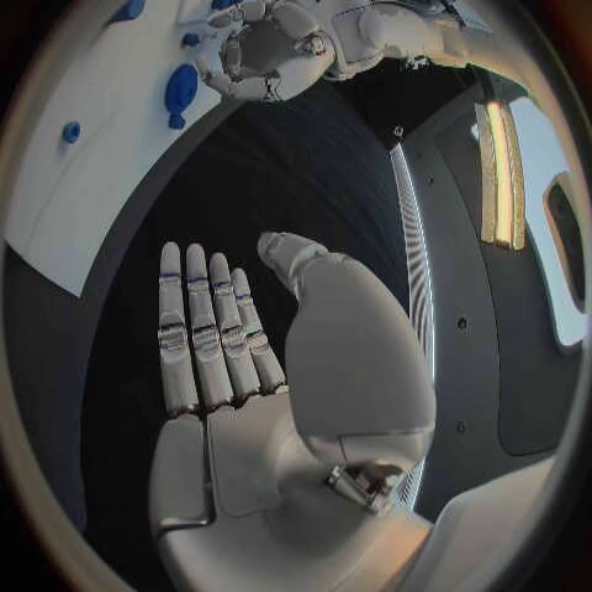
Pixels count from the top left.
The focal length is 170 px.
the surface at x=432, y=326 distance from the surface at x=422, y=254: 0.7 m.
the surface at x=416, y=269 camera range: 1.6 m.
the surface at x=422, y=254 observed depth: 1.6 m.
